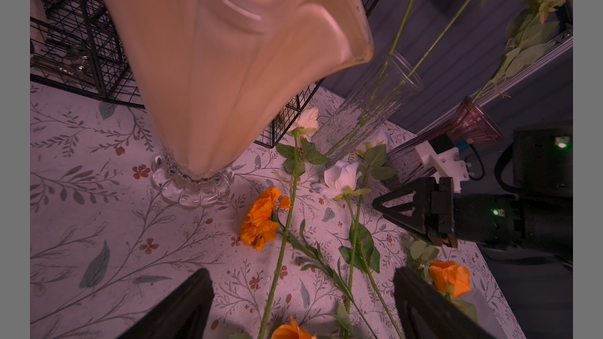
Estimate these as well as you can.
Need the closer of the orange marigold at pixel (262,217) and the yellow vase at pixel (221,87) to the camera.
the yellow vase
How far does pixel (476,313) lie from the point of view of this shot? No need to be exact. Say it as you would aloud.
thirteen inches
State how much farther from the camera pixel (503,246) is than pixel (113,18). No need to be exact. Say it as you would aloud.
five inches
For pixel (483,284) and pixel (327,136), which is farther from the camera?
pixel (483,284)
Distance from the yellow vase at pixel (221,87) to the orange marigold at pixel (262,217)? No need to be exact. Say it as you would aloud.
six inches
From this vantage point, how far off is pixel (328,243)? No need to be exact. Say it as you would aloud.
twelve inches
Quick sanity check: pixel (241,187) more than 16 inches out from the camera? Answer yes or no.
no
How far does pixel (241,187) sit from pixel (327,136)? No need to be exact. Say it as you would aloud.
seven inches
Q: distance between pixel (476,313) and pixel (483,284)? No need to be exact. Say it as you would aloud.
eight inches
